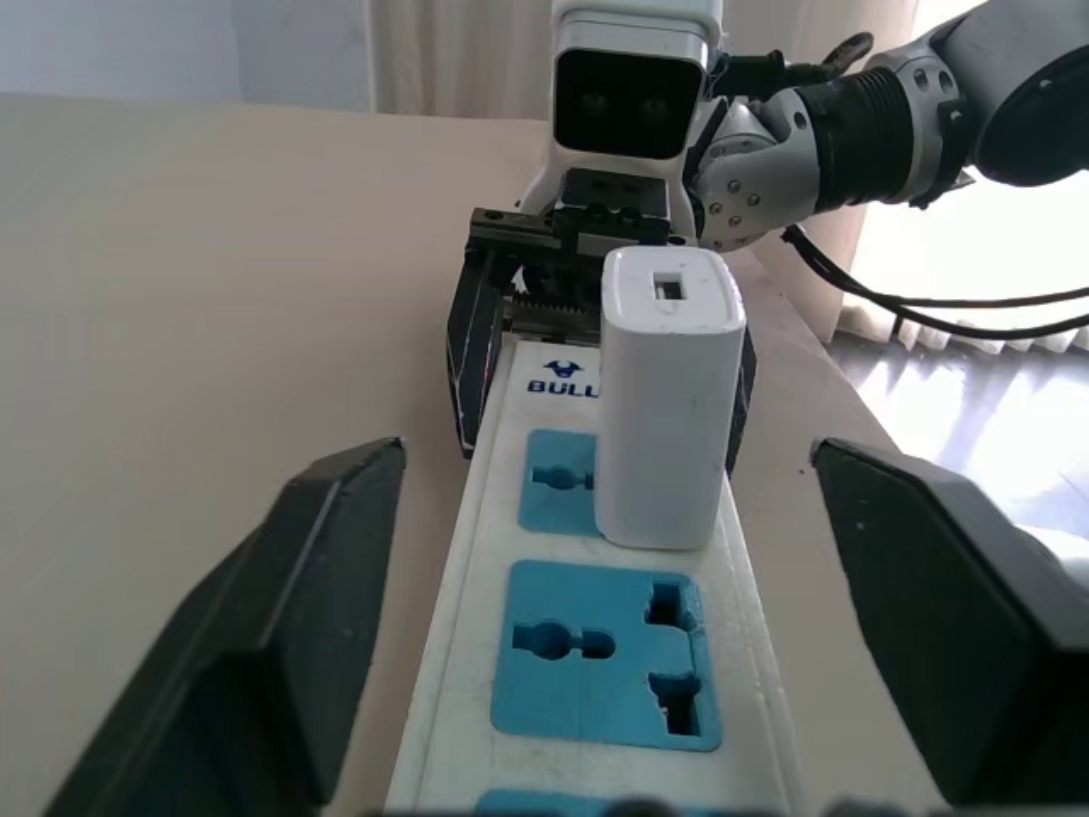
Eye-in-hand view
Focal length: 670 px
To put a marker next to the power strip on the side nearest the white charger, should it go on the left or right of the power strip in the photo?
right
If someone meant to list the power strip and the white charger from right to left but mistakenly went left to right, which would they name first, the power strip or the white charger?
the power strip
